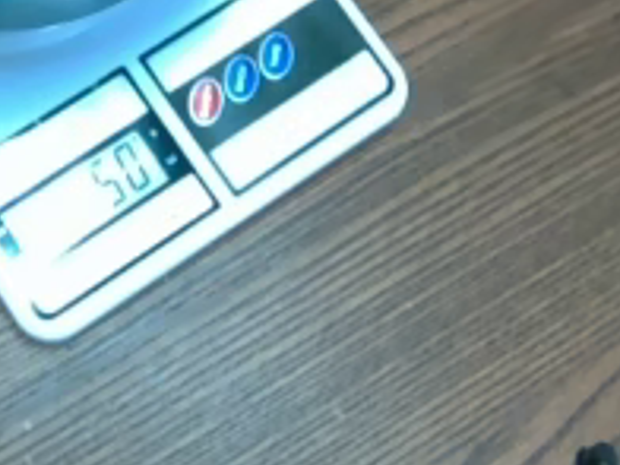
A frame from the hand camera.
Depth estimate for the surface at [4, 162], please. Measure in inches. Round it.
12

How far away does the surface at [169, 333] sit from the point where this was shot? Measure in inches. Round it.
13

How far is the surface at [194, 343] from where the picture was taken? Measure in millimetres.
333

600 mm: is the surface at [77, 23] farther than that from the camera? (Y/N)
N

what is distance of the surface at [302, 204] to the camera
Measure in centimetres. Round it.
35

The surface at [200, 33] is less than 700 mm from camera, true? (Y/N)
Y

